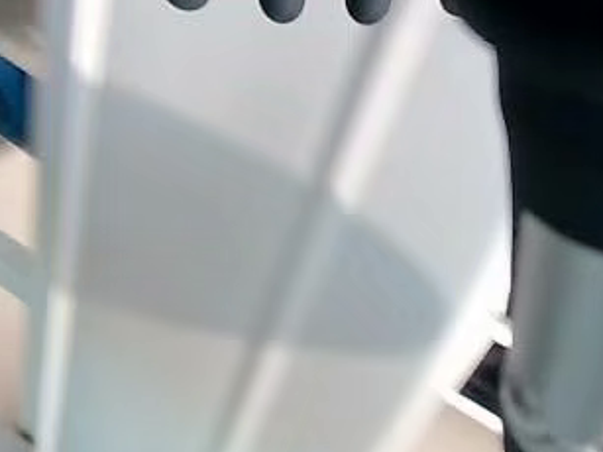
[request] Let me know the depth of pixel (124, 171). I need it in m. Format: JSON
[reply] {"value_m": 0.278}
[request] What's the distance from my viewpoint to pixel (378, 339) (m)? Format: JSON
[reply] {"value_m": 0.235}
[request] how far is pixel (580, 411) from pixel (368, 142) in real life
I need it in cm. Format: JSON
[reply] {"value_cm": 14.0}
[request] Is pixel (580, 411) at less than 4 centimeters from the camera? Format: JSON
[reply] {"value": false}
